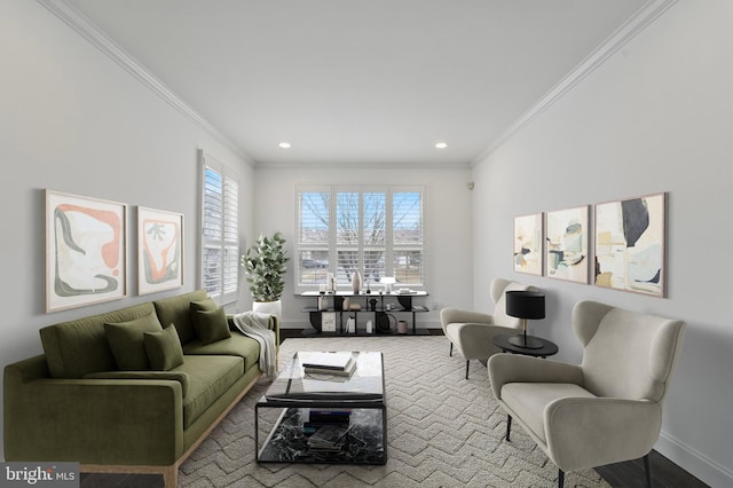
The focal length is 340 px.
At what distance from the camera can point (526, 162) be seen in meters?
4.19

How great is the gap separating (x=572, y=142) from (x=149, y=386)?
3.93 m

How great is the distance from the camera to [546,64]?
299 centimetres

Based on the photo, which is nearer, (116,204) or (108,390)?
(108,390)

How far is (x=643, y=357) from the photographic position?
6.75ft

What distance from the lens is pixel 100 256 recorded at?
8.63ft

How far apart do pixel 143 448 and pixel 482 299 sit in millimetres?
4955

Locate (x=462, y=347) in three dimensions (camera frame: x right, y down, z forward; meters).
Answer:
(1.04, 1.12, 3.67)

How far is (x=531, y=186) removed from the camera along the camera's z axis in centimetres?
406

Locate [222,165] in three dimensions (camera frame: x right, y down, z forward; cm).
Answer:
(-204, -111, 481)

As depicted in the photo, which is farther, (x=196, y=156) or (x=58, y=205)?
(x=196, y=156)

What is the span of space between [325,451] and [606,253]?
268 centimetres

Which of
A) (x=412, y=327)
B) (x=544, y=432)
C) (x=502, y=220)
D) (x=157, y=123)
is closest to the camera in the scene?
(x=544, y=432)

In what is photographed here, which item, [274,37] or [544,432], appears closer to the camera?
[544,432]

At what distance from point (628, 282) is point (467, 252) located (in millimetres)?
3666

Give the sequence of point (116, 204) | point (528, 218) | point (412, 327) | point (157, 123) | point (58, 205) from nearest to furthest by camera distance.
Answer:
point (58, 205) → point (116, 204) → point (157, 123) → point (528, 218) → point (412, 327)

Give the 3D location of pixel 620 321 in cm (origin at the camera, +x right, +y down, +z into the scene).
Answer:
(178, 54, 237)

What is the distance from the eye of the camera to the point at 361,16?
238cm

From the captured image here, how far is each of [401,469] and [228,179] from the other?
172 inches

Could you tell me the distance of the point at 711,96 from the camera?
6.48 ft

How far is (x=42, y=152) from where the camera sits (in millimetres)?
2193

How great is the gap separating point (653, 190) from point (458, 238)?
389cm

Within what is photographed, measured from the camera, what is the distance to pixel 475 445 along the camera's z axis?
250cm
